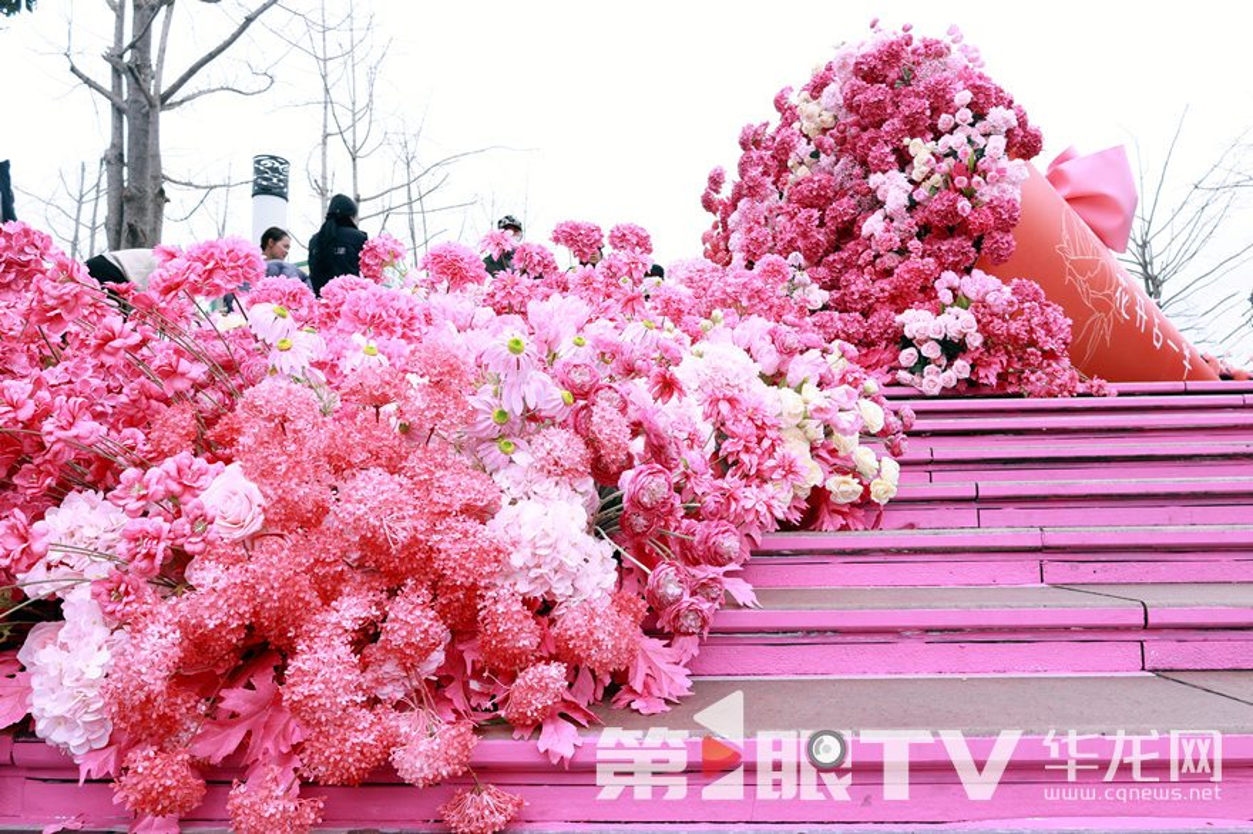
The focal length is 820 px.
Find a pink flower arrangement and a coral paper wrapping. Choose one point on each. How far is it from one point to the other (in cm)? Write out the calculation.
Pink flower arrangement: at (893, 198), depth ~ 436.6 cm
Coral paper wrapping: at (1095, 296), depth ~ 440.3 cm
Offset across the image ~ 121.3 cm
Depth offset = 440.3 - 436.6 = 3.7 cm
Straight-line distance = sqrt(offset across the image**2 + depth offset**2) = sqrt(121.3**2 + 3.7**2) = 121.4 cm
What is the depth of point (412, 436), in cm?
198.6
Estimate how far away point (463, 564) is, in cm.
180.3
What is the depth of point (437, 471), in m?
1.894
